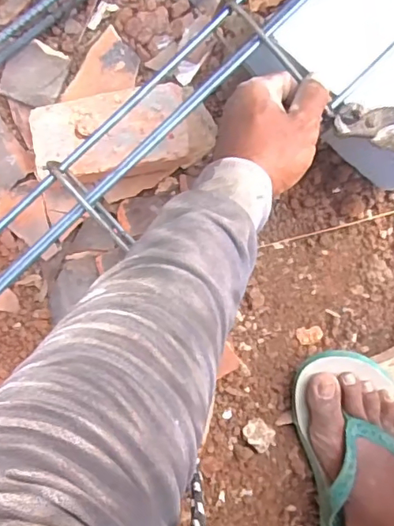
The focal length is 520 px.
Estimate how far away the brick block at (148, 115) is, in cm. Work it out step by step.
Endpoints: (32, 148), (212, 118)
Real size ≈ 19.5 cm
Size in pixels = sqrt((212 - 32)^2 + (148 - 118)^2) = 182 px
Depth = focal length * real size / size in pixels = 520 * 19.5 / 182 = 55.7 cm
